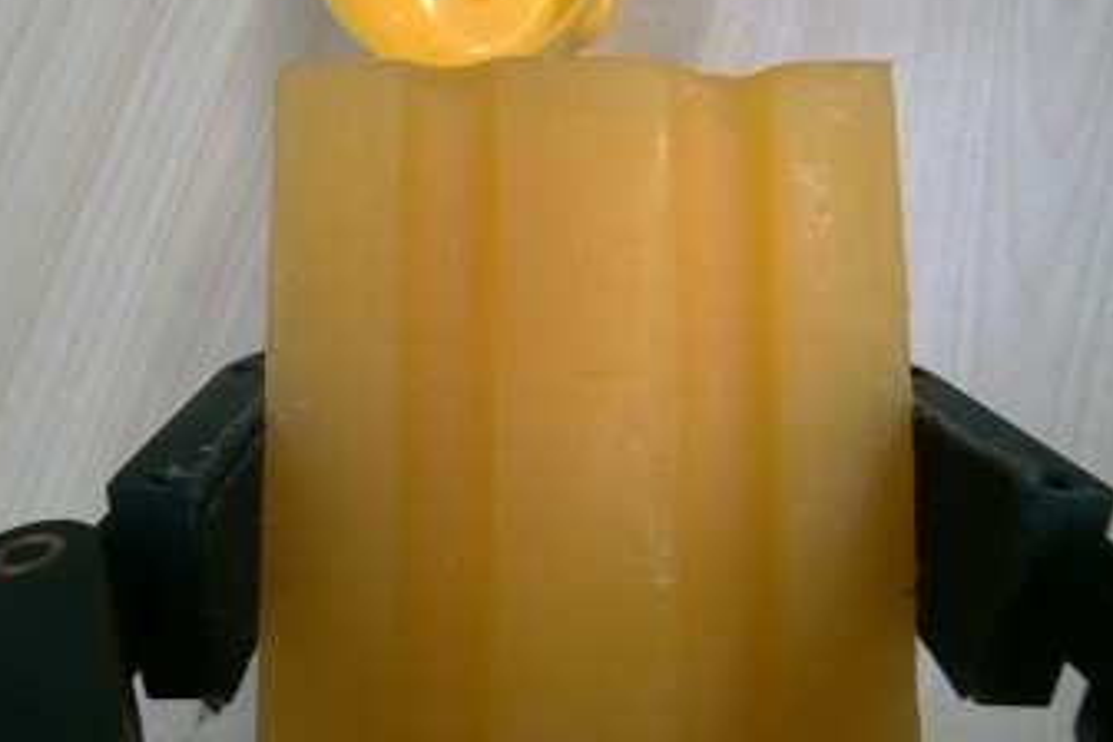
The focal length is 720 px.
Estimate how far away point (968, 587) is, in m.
0.071
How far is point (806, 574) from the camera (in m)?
0.072
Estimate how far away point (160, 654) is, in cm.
6.9
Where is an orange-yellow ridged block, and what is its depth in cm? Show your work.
Position in the image: (587, 478)
Endpoints: (269, 400), (909, 400)
Size in pixels = 909 − 269 = 640 px
Physical size ≈ 6.6 cm
Depth = focal length × physical size / size in pixels = 720 × 6.6 / 640 = 7.4 cm
